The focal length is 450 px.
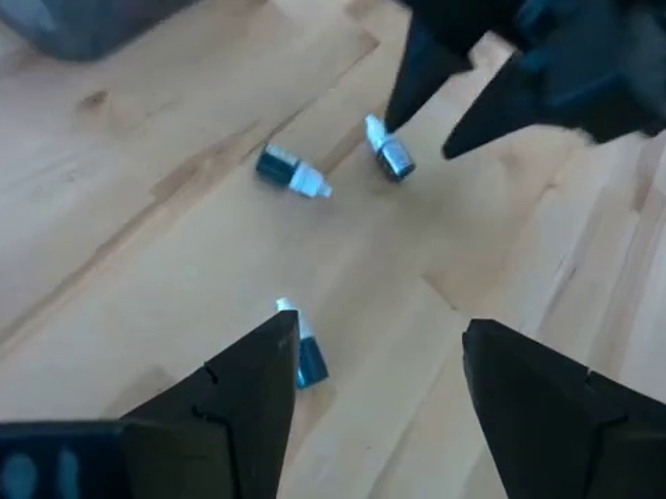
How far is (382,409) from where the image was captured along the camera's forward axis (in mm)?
252

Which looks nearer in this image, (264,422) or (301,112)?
(264,422)

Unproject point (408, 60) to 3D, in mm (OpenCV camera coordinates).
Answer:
(42, -105, 248)

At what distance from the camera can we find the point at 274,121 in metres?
0.296

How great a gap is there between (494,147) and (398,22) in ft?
0.429

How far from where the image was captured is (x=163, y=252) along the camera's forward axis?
0.243 meters

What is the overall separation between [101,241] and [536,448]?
22.6cm

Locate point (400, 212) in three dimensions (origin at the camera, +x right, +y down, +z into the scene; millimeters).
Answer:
(46, -25, 304)

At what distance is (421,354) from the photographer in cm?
27.2

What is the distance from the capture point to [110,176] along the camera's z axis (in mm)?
248

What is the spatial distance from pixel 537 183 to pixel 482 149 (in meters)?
0.055

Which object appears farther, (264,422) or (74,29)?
(74,29)

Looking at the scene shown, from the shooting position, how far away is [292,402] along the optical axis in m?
0.095

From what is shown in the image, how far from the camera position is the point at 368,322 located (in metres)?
0.268

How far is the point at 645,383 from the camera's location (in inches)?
12.78

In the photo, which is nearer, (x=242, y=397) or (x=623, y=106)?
(x=242, y=397)

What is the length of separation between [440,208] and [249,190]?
13.4cm

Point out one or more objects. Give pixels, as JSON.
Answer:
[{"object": "bottle", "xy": [305, 352]}]
